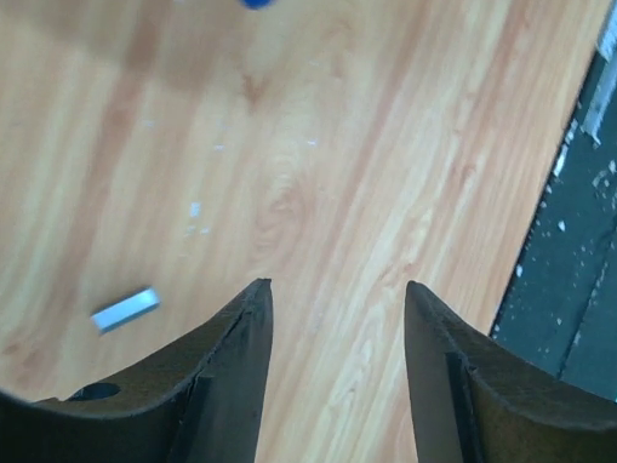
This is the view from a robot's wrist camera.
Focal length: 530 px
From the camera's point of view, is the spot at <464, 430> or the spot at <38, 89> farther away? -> spot at <38, 89>
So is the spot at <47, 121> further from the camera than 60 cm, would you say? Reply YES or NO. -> NO
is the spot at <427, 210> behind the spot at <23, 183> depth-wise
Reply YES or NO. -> YES
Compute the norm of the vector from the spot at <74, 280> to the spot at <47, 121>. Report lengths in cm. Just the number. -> 8.7
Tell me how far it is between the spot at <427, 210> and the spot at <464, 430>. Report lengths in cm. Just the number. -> 26.7
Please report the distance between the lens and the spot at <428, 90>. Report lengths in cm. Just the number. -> 32.4
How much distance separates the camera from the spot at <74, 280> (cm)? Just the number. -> 30.0
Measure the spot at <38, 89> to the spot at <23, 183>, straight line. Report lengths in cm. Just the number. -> 5.1
